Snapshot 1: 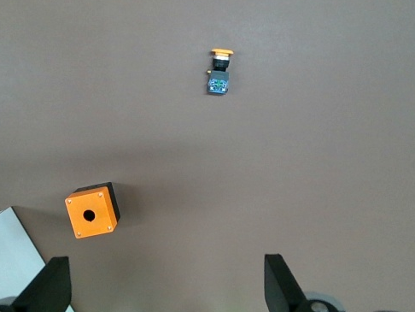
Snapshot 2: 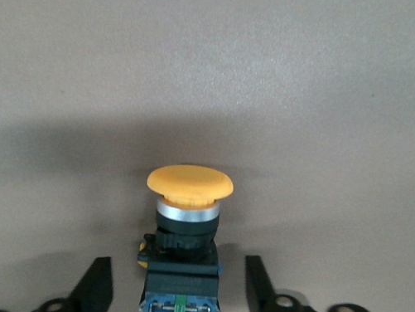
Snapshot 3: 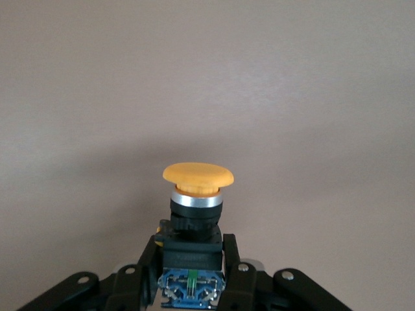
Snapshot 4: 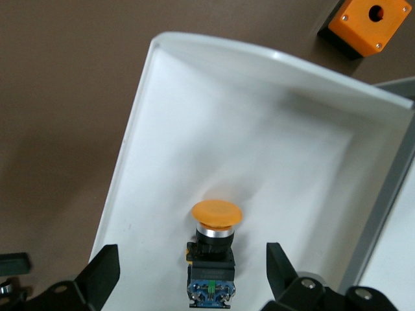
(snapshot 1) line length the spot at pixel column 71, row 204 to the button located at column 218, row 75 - 35.0cm
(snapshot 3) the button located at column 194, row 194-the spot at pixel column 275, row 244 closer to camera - the button located at column 194, row 194
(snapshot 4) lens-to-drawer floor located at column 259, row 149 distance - 20.4cm
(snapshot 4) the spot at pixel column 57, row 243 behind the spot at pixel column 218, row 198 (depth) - 22.5cm
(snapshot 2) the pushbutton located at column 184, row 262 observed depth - 14.3cm
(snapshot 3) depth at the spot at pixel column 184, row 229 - 12.7cm
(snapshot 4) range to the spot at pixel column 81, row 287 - 11.1cm
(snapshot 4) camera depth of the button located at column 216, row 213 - 17.9cm
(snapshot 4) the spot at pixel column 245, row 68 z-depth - 17.8cm
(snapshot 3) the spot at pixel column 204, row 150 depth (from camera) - 28.2cm
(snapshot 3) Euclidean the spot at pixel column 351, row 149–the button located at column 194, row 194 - 23.7cm
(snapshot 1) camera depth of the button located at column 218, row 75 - 57.8cm
